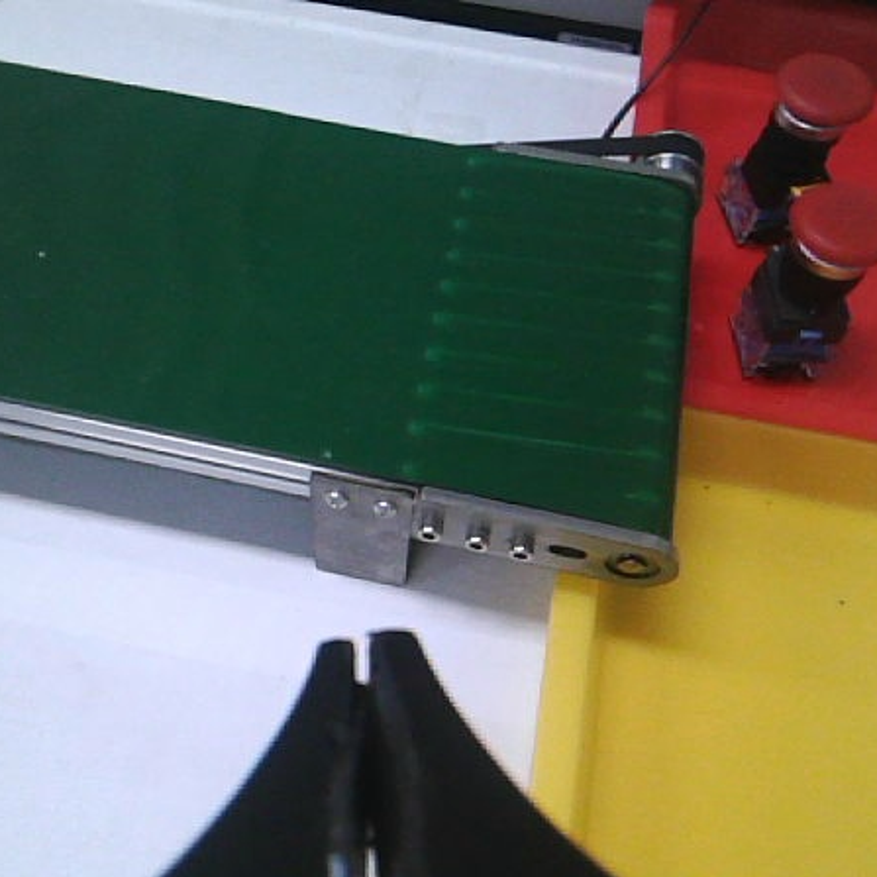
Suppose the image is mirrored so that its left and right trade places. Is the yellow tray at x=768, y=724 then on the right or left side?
Left.
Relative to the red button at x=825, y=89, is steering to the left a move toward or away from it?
Away from.
